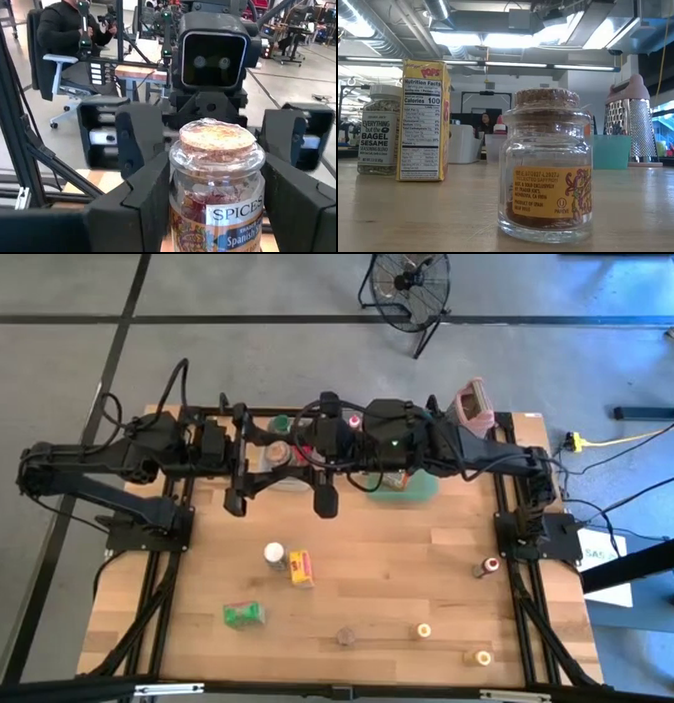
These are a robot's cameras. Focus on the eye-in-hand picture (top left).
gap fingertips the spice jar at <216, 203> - 3.0 centimeters
